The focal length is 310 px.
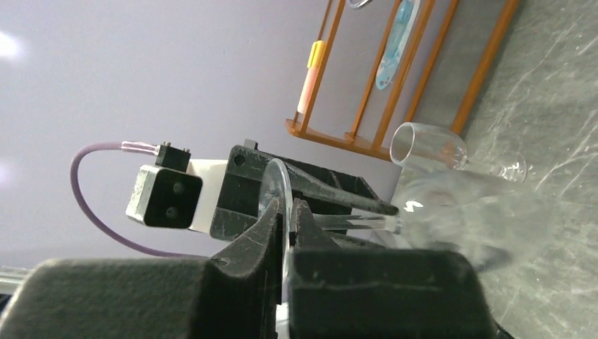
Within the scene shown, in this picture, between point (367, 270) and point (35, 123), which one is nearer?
point (367, 270)

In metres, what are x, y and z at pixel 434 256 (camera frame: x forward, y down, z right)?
(0.035, 0.010, 0.015)

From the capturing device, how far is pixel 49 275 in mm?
33

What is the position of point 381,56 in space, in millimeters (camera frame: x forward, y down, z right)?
(599, -219, 152)

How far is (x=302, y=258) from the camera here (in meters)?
0.04

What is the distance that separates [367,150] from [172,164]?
379 mm

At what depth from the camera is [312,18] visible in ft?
2.06

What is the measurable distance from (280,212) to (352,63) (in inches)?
23.82

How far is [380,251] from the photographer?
3.5cm

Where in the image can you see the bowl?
(472,212)

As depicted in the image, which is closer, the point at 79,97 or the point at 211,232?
the point at 211,232

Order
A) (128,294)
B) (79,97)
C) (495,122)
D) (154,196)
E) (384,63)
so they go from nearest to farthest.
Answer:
(128,294)
(154,196)
(495,122)
(384,63)
(79,97)

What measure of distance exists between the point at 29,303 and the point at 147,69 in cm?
68.1

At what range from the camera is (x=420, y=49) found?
2.219ft

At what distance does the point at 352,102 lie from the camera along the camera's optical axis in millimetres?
683

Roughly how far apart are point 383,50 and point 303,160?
0.28 meters

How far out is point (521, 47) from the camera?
0.47m

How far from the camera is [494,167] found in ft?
1.55
